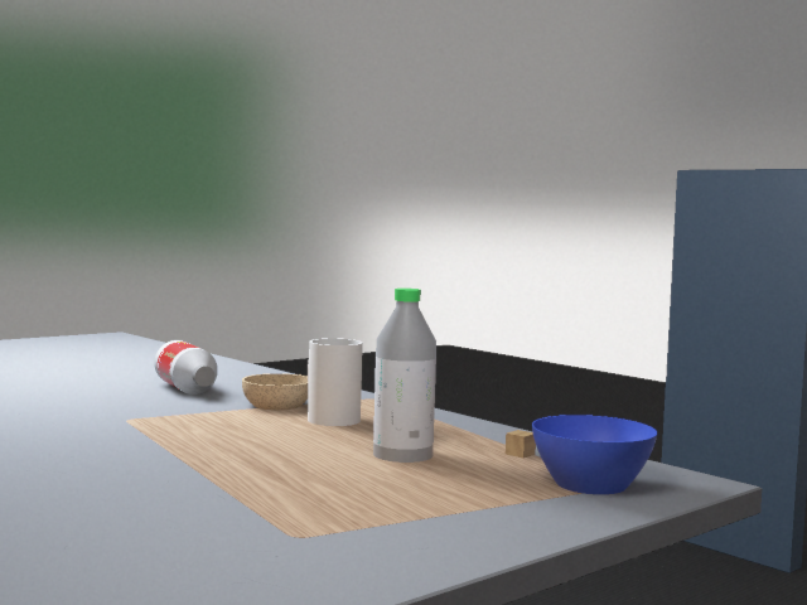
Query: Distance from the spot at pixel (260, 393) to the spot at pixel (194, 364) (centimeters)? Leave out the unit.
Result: 14.1
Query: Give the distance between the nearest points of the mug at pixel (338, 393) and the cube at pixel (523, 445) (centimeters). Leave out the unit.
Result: 23.1
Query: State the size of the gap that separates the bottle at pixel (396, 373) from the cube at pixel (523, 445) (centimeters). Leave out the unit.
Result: 8.7
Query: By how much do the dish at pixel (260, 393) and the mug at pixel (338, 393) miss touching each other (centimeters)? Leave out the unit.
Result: 0.8
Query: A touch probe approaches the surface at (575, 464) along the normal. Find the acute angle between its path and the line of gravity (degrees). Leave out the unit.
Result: 66
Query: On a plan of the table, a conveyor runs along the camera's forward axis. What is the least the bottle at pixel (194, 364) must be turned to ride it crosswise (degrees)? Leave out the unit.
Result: 60
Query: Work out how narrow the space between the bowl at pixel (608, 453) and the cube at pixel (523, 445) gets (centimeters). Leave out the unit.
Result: 6.3
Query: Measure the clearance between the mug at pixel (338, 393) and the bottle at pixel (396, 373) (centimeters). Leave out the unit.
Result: 12.9
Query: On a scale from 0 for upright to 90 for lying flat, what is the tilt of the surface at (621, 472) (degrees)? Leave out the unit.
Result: 28
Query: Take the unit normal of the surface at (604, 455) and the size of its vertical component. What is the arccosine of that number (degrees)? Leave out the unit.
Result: 73
